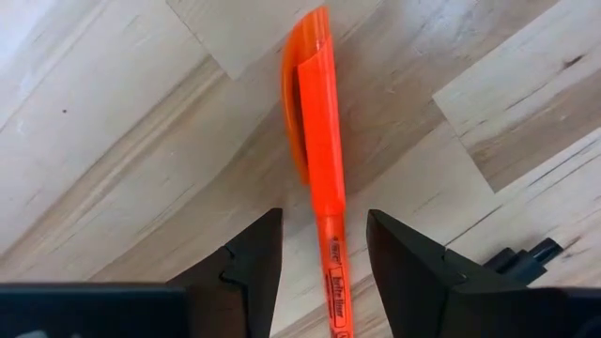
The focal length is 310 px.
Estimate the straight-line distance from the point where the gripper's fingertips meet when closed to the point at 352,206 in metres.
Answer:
0.012

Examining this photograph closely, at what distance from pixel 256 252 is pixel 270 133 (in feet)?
0.156

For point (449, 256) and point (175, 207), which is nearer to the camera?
point (449, 256)

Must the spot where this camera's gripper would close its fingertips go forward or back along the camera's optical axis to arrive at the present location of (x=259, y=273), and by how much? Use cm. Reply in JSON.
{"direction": "back", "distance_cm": 4.5}

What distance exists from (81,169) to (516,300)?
0.452 feet

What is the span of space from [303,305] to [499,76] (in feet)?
0.373

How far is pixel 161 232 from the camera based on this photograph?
0.403ft

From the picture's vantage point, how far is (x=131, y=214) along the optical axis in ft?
0.397

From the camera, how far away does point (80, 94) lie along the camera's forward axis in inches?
4.18

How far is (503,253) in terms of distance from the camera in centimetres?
11.6

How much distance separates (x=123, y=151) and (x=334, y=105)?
0.080 metres

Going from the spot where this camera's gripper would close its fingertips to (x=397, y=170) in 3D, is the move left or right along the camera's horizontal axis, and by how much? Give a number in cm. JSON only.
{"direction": "right", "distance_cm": 2.4}

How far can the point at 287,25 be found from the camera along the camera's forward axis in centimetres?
9.7

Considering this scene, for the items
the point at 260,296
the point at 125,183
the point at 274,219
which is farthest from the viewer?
the point at 125,183

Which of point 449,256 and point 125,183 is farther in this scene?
point 125,183

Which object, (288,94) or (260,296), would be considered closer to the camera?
(260,296)

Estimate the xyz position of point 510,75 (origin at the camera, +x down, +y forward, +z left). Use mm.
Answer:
(-31, 98, -68)

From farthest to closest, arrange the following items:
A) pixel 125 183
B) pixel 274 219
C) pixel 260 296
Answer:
1. pixel 125 183
2. pixel 274 219
3. pixel 260 296

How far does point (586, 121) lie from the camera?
4.02 inches

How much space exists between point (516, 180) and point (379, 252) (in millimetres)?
60

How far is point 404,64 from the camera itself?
0.098 meters

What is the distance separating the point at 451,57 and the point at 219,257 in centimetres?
9.1

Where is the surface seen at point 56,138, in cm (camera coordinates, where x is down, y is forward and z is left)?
(-1.2, 11.2, 9.1)

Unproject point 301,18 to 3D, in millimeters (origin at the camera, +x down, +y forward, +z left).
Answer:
(-48, 95, 0)

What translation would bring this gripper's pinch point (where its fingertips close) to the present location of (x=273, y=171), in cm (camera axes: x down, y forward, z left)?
(-1.9, 0.2, 2.1)

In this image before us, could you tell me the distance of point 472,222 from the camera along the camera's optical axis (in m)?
0.115

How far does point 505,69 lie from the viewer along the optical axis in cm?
9.7
